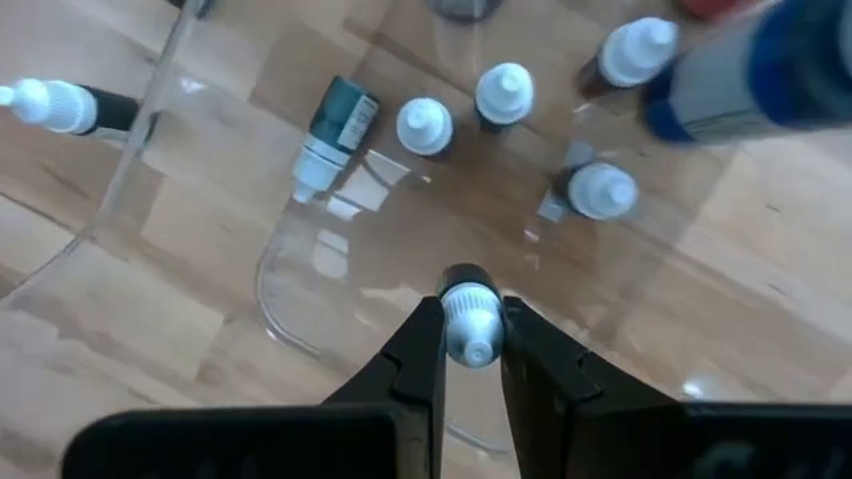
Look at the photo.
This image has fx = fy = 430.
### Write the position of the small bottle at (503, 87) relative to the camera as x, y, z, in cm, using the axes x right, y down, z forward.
(2.1, -4.6, 12.7)

